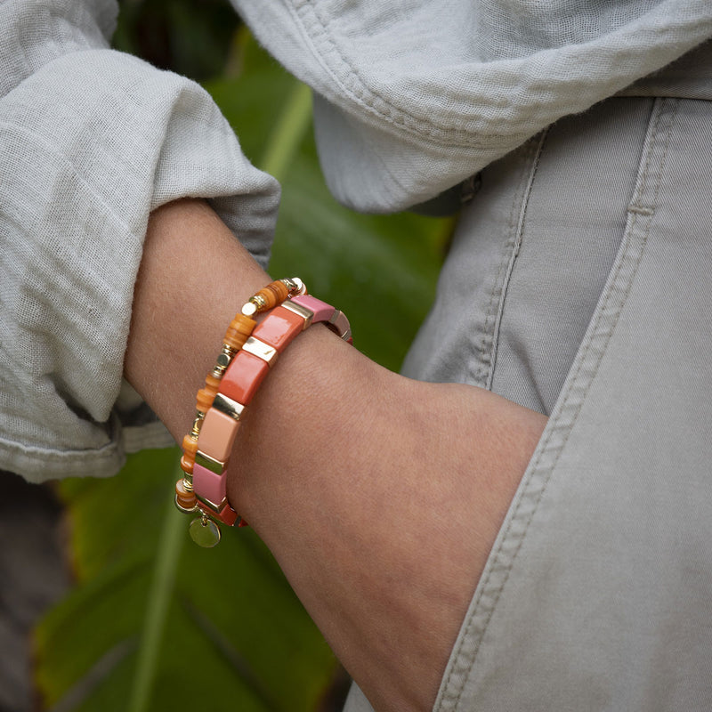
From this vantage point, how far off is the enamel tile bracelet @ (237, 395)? Close to 20.6 cm.
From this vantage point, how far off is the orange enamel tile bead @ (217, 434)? Close to 20.7 cm.
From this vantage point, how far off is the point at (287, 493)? Close to 21.2 cm.
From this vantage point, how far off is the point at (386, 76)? Close to 22.5 cm.
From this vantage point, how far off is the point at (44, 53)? Close to 22.7 cm.
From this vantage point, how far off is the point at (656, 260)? Close to 21.2 cm.
